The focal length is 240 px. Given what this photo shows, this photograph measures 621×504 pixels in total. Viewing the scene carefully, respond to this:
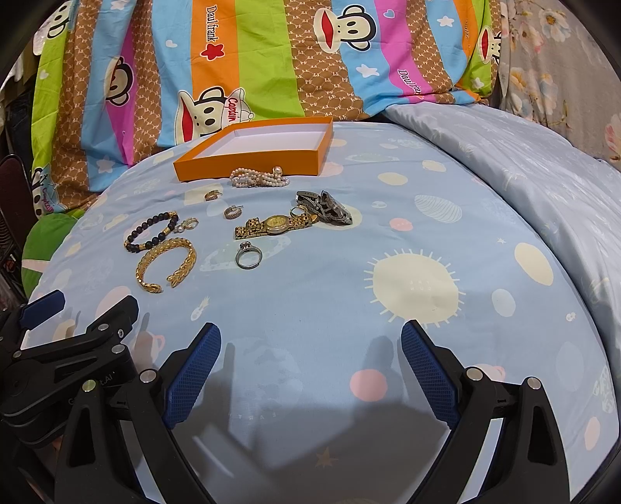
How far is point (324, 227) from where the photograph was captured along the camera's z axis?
0.647 ft

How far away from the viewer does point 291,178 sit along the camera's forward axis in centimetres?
26.9

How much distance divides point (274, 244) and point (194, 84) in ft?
1.931

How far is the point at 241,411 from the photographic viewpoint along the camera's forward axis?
10.2cm

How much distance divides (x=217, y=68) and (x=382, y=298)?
0.683 metres

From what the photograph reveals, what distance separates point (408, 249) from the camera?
0.174 meters

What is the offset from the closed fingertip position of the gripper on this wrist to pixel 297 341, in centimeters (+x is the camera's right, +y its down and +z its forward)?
(-0.9, 0.9, 0.0)

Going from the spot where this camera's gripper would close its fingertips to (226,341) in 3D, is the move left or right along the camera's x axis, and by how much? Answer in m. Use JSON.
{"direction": "left", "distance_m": 0.052}

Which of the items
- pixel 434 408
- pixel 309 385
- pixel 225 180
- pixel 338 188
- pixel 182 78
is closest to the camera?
pixel 434 408

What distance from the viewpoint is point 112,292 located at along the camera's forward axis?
0.162 meters

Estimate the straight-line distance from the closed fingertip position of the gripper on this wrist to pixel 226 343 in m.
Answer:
0.053

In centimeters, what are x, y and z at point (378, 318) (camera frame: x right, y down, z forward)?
(3.9, 3.4, 13.6)

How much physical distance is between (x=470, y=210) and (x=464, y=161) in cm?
13.9

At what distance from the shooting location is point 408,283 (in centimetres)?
15.2

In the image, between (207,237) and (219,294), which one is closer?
(219,294)

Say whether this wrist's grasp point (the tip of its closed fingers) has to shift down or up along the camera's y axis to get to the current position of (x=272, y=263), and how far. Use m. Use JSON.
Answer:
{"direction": "up", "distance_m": 0.035}

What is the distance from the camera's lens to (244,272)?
0.168m

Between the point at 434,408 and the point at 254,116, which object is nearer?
the point at 434,408

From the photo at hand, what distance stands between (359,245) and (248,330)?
10.1 cm

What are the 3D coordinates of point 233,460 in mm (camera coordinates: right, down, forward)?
(-39, 98, 83)

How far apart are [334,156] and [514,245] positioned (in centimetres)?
25.0

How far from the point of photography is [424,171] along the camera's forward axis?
0.273 m

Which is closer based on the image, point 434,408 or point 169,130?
point 434,408

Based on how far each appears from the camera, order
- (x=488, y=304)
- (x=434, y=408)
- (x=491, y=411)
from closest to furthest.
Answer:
(x=491, y=411) → (x=434, y=408) → (x=488, y=304)

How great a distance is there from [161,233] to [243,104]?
47.6cm

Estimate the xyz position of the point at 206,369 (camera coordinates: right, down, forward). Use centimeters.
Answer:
(-4.7, 4.8, 9.2)

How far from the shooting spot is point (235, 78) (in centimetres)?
47.2
